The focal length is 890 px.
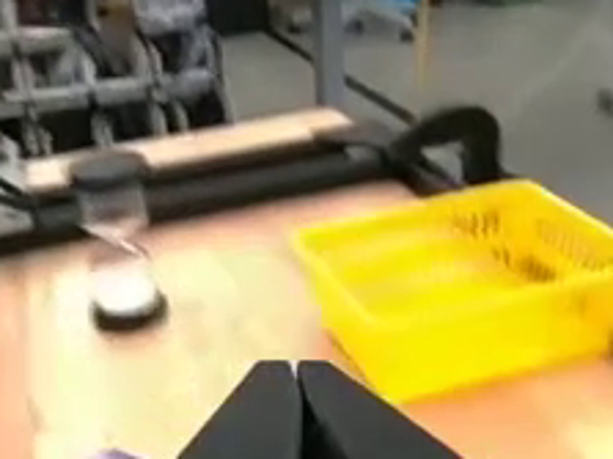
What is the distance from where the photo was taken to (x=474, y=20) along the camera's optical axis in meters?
4.120

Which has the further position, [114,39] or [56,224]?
[114,39]

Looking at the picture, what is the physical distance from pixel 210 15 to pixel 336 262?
5.802ft

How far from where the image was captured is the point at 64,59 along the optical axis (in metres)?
2.135

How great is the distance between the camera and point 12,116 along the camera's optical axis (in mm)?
2111

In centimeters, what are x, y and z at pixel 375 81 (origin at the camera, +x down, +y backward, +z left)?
(-55.7, -341.4, -24.7)

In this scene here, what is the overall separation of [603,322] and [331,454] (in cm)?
40.8

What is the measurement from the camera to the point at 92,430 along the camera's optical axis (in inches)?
17.18

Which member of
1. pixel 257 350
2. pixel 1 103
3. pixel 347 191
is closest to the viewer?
pixel 257 350

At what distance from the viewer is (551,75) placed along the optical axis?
137.87 inches

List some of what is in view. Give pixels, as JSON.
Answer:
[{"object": "yellow basket", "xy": [476, 281]}]

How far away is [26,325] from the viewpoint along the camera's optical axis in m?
0.526

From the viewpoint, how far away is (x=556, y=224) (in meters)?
0.512

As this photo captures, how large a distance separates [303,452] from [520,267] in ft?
1.564

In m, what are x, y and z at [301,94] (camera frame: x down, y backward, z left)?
(-0.483, -3.232, 0.029)

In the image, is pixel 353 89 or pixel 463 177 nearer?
pixel 463 177

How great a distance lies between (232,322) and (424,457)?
446 millimetres

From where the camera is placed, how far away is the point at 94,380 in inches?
18.63
